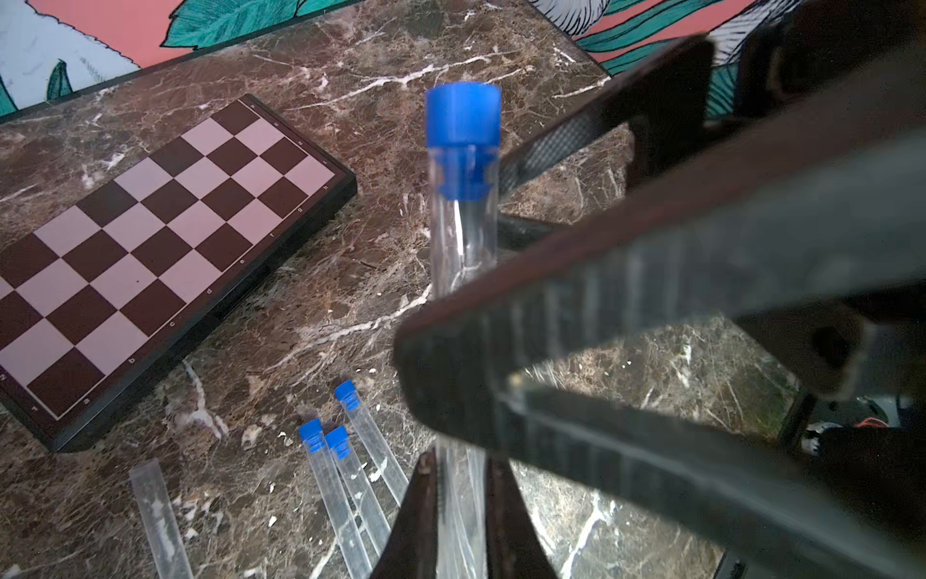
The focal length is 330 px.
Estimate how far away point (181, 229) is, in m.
0.271
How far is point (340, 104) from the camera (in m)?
0.388
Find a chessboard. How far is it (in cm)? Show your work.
Pixel: (120, 282)
Edges: (89, 195), (213, 326)
Size in pixels = sqrt((213 - 89)^2 + (326 - 195)^2) = 180 px
Physical size: about 14.7 cm
Distance from the camera = focal length * physical size / size in pixels = 330 * 14.7 / 180 = 26.9 cm
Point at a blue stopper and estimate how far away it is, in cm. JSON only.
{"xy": [335, 437], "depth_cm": 25.1}
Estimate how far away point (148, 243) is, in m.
0.262
